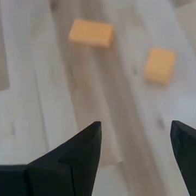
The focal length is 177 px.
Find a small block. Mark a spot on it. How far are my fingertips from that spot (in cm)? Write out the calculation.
Where the fingertips would meet: pixel (136, 129), depth ≈ 10.9 cm
Small block: pixel (160, 65), depth ≈ 19.9 cm
Ahead = object depth - fingertip depth = 19.9 - 10.9 = 9.0 cm
Right of the fingertips ≈ 3.6 cm
Down from the fingertips ≈ -5.7 cm
Straight-line distance = sqrt(ahead^2 + right^2 + down^2) = sqrt(9.0^2 + 3.6^2 + (-5.7)^2) = 11.2 cm
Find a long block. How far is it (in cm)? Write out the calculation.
Location: (90, 32)
Opposite edges: (71, 30), (114, 37)
Apparent span = sqrt((114 - 71)^2 + (37 - 30)^2) = 44 px
Actual span ≈ 6.2 cm
Distance = focal length * actual span / apparent span = 177 * 6.2 / 44 = 24.9 cm
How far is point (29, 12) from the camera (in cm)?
29.4
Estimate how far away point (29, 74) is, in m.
0.26
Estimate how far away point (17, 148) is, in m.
0.23
